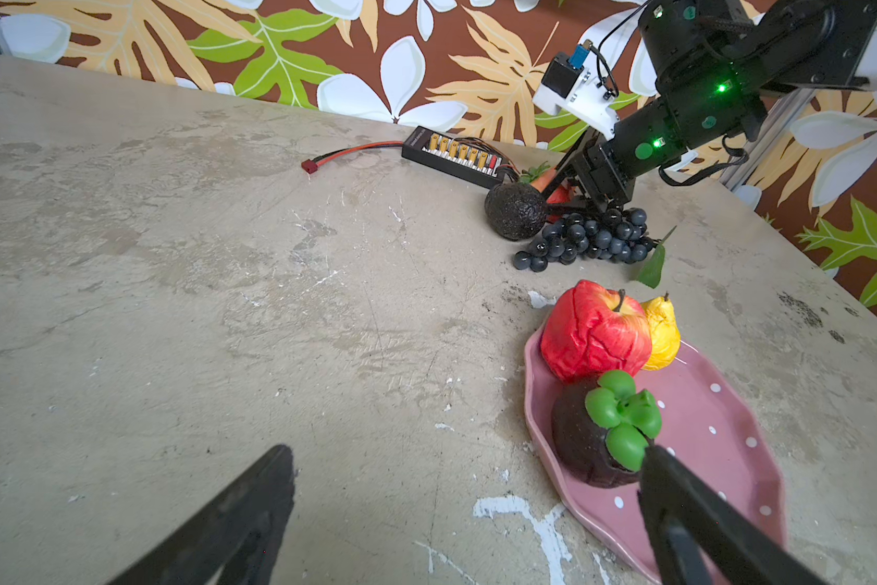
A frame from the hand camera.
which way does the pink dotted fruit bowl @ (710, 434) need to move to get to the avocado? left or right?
Left.
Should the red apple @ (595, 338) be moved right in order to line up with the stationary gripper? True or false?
False.
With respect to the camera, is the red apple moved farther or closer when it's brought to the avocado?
Farther.
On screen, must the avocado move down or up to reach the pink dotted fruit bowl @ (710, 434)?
Down.
